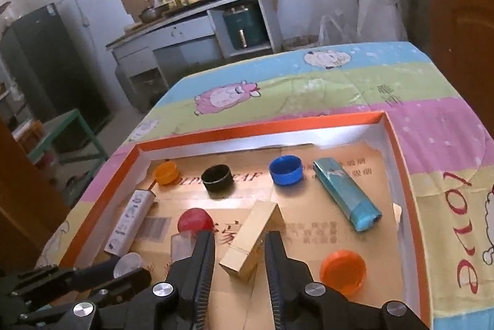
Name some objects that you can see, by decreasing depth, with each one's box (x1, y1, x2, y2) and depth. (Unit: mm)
orange bottle cap: [153, 161, 180, 186], 294 mm
black bottle cap: [201, 164, 234, 192], 264 mm
blue bottle cap: [269, 155, 303, 186], 235 mm
white glue tube: [104, 189, 155, 256], 227 mm
teal tube: [314, 157, 382, 232], 177 mm
wooden block: [219, 200, 284, 280], 173 mm
orange bottle cap: [320, 250, 366, 298], 150 mm

